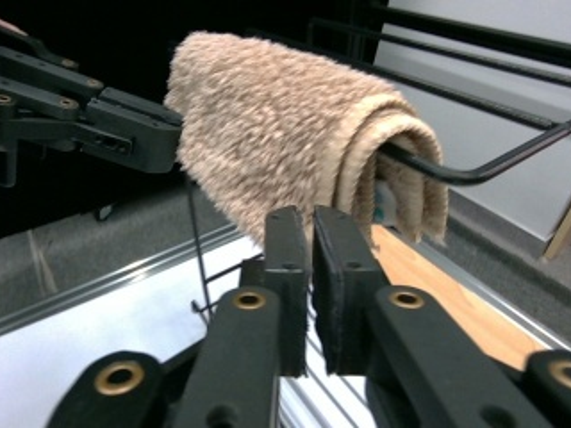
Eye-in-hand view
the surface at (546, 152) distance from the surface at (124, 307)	50.3 inches.
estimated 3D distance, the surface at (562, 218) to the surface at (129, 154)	56.5 inches.
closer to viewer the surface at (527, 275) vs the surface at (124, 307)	The surface at (124, 307).
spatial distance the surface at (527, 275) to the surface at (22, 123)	57.3 inches.
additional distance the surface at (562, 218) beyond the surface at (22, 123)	43.4 inches.
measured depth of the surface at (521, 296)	47.6 inches.
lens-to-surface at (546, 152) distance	46.9 inches.
